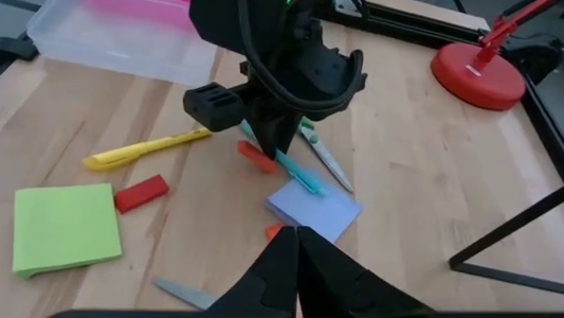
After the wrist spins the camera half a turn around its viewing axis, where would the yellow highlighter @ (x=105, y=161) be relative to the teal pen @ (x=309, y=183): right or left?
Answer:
Right.
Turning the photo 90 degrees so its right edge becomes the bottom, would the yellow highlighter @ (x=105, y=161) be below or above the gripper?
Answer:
Above.
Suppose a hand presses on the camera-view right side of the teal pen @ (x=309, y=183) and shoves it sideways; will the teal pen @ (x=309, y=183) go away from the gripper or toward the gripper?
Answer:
Toward the gripper.
